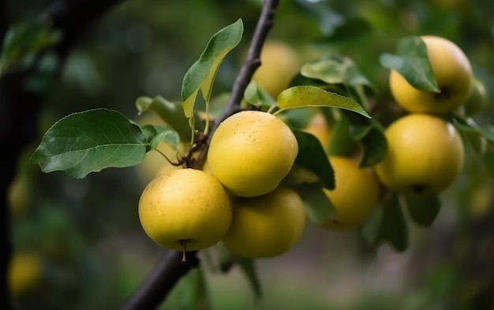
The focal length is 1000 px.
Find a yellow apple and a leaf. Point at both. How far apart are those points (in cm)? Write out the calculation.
Yellow apple: at (185, 210), depth: about 67.8 cm
Leaf: at (90, 143), depth: about 70.6 cm
Difference in the image plane: about 8.2 cm
Depth difference = 70.6 - 67.8 = 2.8 cm
Straight-line distance = sqrt(difference in the image plane^2 + depth difference^2) = sqrt(8.2^2 + 2.8^2) = 8.7 cm
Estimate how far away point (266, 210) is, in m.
0.73
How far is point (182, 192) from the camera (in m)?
0.68
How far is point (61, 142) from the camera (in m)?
0.70
